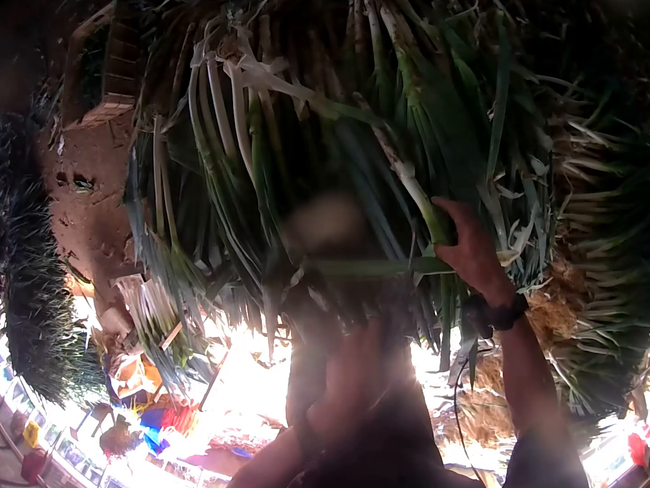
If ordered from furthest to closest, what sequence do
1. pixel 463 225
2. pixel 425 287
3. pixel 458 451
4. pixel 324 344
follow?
pixel 458 451 > pixel 324 344 > pixel 425 287 > pixel 463 225

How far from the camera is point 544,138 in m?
0.456

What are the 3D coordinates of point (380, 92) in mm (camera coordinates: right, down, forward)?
(104, -299, 477)

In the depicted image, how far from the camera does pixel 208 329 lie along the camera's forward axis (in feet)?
4.679

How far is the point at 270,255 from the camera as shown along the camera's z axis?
526mm

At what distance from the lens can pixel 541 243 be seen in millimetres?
544

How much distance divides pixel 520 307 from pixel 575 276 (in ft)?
2.891

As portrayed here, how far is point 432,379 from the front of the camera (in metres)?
1.447

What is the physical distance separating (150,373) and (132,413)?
0.522 m

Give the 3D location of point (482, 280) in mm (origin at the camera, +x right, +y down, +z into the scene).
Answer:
(216, 51, 333)

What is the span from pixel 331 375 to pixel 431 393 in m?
1.511

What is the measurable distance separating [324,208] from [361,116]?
0.613ft

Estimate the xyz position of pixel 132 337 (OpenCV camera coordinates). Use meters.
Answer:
(-0.951, 0.448, 1.051)

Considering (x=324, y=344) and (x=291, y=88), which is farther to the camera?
(x=324, y=344)

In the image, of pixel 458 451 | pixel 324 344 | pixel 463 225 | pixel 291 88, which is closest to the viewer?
pixel 463 225

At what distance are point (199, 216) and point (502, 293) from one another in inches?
23.53

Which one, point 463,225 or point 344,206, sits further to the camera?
point 344,206

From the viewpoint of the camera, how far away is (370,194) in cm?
49.8

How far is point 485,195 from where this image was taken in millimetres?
453

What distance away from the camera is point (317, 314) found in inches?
23.86

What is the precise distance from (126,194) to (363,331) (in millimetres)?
733

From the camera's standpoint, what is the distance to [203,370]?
45.38 inches

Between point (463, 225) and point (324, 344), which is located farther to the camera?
point (324, 344)
